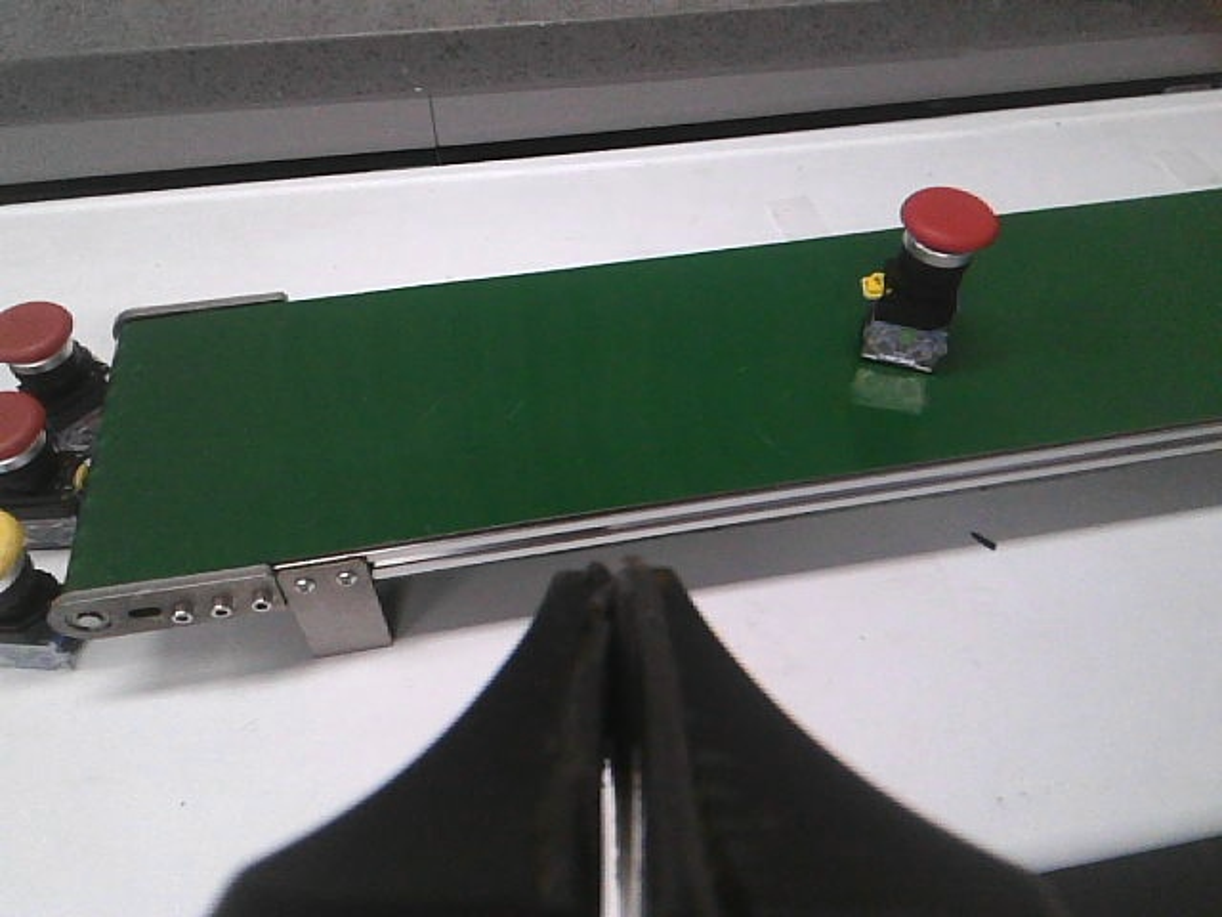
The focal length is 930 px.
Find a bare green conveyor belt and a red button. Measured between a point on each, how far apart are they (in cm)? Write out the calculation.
Bare green conveyor belt: pixel (277, 430), depth ~ 39.6 cm
Red button: pixel (948, 220), depth ~ 37.3 cm
Gap across the image ~ 28.6 cm
Depth gap = 39.6 - 37.3 = 2.3 cm
Distance = sqrt(gap across the image**2 + depth gap**2) = sqrt(28.6**2 + 2.3**2) = 28.7 cm
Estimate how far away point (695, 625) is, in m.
0.099
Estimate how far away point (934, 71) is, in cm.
65.5
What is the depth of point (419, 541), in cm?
36.1
